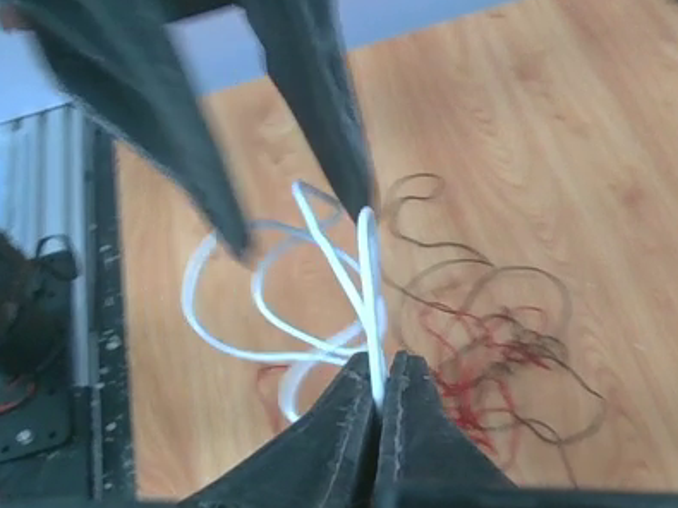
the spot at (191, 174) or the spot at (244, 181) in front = spot at (191, 174)
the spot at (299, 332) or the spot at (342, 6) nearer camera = spot at (299, 332)
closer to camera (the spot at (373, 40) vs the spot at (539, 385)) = spot at (539, 385)
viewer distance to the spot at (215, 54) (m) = 0.817
